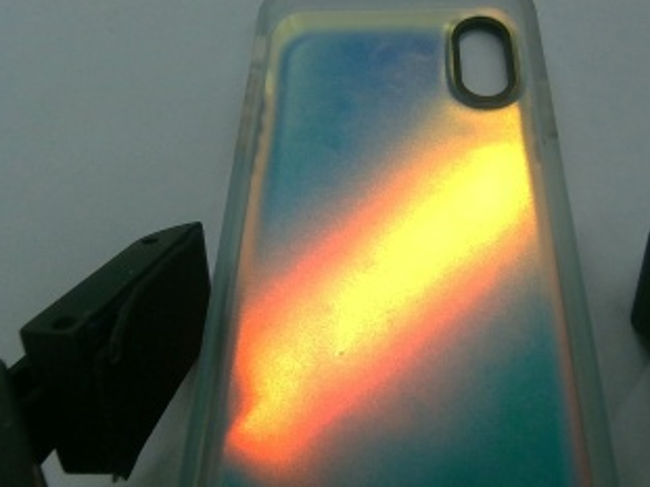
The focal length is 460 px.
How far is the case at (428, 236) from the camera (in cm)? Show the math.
Real size ~ 8.1 cm
Edge pixels: (222, 236), (573, 236)
Size in the image = 573 - 222 = 351 px
Depth = focal length * real size / size in the image = 460 * 8.1 / 351 = 10.6 cm
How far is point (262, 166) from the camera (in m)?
0.114
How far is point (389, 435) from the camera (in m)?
0.087
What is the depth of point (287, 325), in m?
0.097
